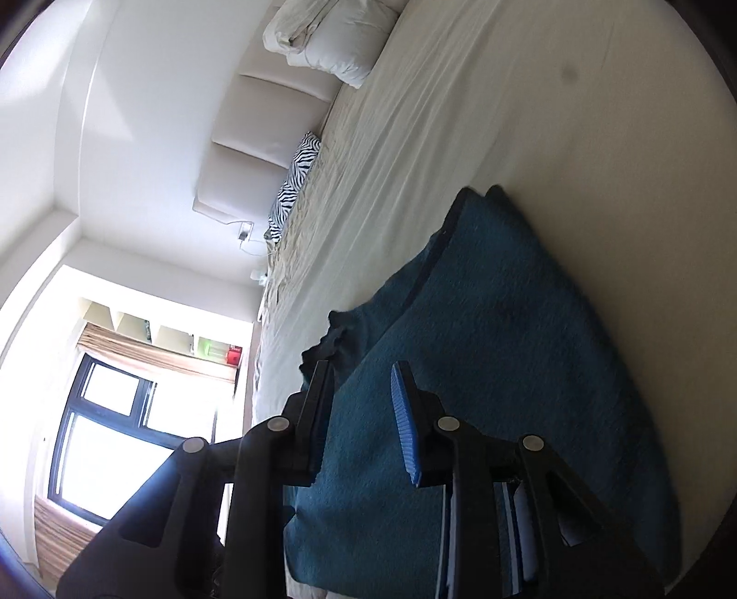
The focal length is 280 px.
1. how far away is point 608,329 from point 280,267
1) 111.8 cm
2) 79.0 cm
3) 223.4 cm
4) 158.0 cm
1
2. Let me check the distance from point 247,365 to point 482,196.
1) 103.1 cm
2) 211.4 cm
2
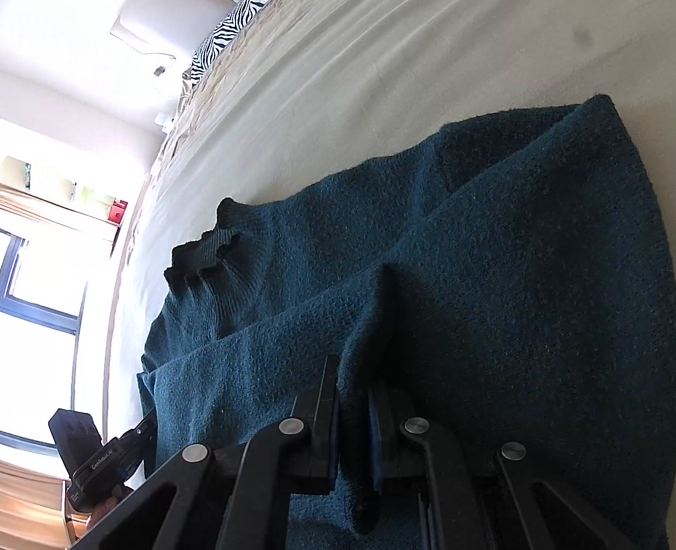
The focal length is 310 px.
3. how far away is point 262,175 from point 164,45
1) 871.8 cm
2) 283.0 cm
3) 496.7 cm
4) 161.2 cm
4
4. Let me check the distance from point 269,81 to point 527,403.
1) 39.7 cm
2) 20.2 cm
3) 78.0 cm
1
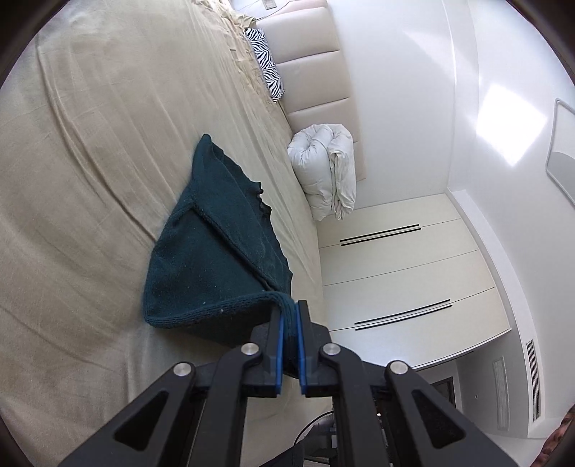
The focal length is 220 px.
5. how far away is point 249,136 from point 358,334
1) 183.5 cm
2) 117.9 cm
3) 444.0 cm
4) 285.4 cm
1
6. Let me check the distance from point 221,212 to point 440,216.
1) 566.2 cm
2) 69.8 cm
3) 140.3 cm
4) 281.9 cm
4
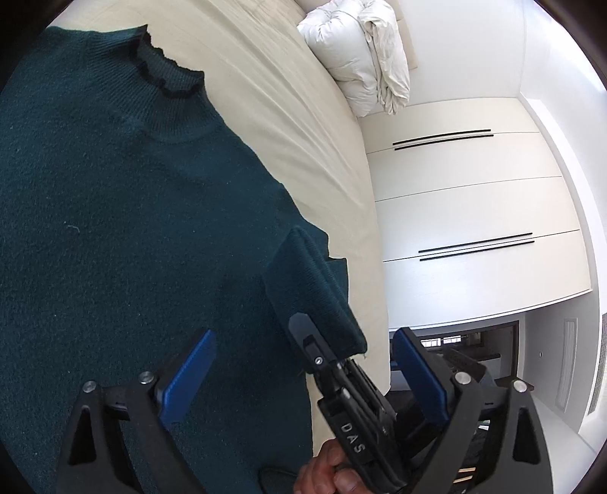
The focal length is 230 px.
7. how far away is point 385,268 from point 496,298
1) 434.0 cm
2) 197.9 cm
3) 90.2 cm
3
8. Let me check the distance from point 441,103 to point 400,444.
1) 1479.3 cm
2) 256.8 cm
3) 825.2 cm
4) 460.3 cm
2
